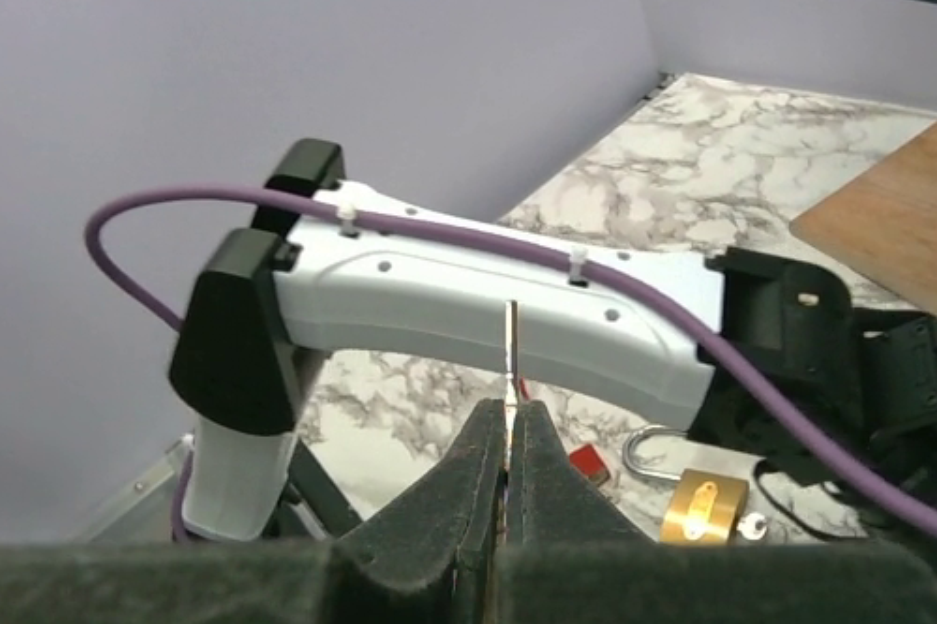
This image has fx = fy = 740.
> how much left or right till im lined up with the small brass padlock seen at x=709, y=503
Right: 12.9 cm.
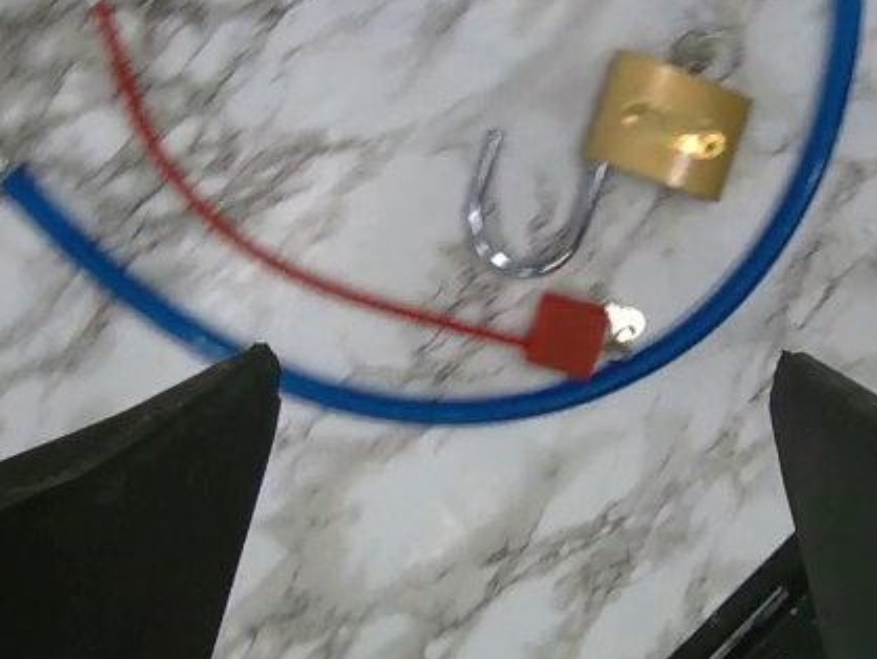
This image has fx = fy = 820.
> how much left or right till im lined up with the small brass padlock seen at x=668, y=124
Right: 5.5 cm.
